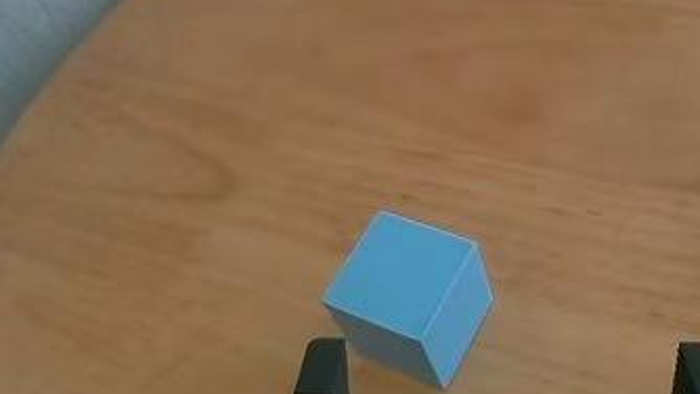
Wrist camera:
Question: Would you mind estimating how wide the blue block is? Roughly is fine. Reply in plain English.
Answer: About 4 cm.

